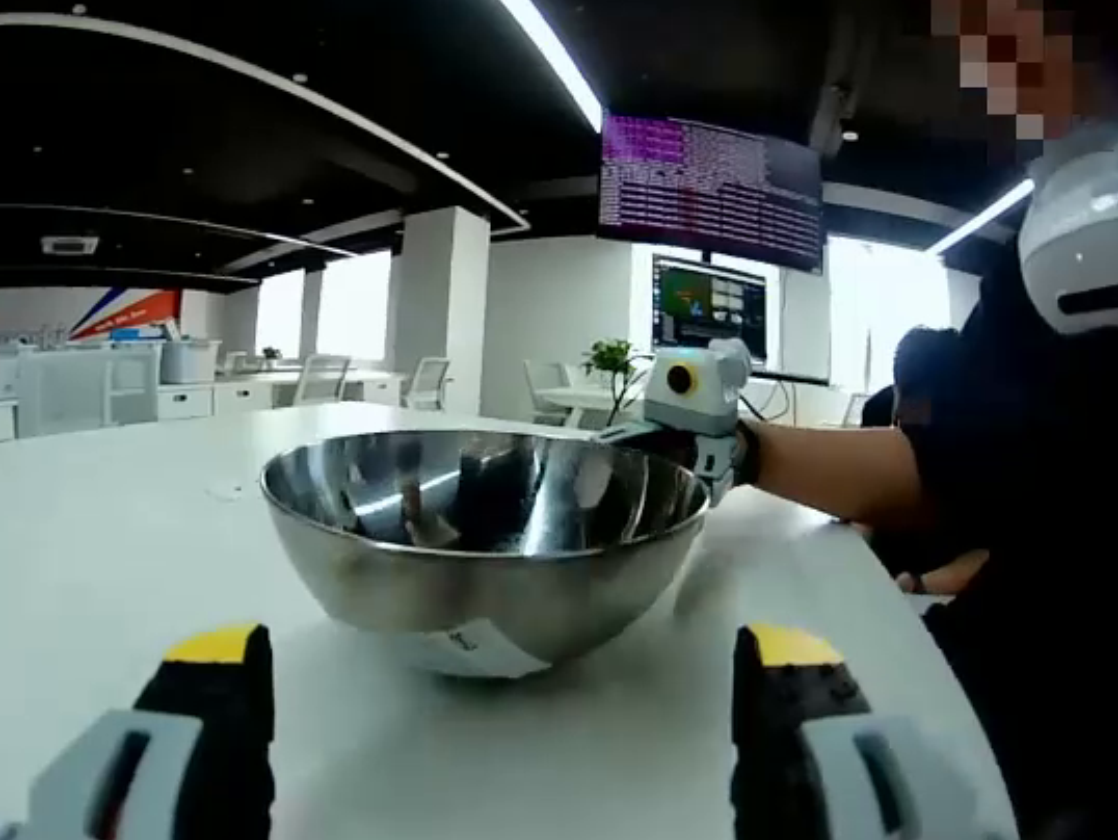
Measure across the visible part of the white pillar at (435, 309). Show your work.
True size ≈ 104.0 cm
Edge pixels: (388, 307), (482, 312)
Size in pixels = √((482 - 388)² + (312 - 307)²) = 94 px
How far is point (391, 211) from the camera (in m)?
4.610
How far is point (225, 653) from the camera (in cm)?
7.5
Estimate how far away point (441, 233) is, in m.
4.293
